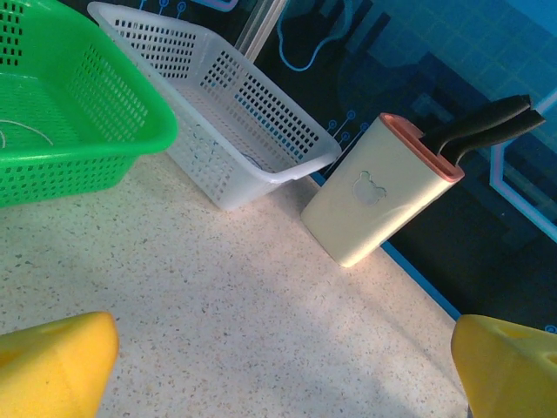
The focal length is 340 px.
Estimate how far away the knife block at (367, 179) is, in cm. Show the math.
Physical size ≈ 12.4 cm
Opposite edges: (347, 156), (405, 223)
Apparent size = √((405 - 347)² + (223 - 156)²) = 89 px
Distance = focal length · physical size / apparent size = 340 · 12.4 / 89 = 47.4 cm
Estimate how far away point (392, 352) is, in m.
0.452
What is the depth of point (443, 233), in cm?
63.5
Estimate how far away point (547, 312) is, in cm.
57.9
